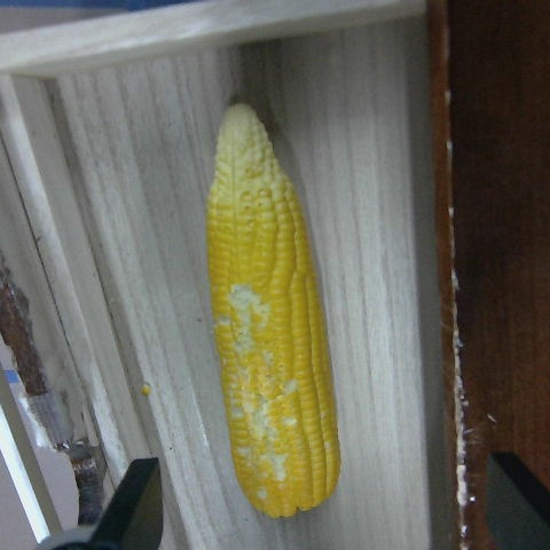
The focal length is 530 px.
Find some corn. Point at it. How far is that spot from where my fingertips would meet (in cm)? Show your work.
Where the fingertips would meet: at (319, 467), depth ≈ 16.0 cm
Corn: at (266, 303), depth ≈ 23.3 cm
Ahead = object depth - fingertip depth = 23.3 - 16.0 = 7.3 cm
Right of the fingertips ≈ -1.8 cm
Down from the fingertips ≈ -4.6 cm
Total distance = √(ahead² + right² + down²) = √(7.3² + (-1.8)² + (-4.6)²) = 8.8 cm
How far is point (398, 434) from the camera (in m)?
0.32
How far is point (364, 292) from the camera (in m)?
0.29
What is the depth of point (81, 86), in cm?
24.6
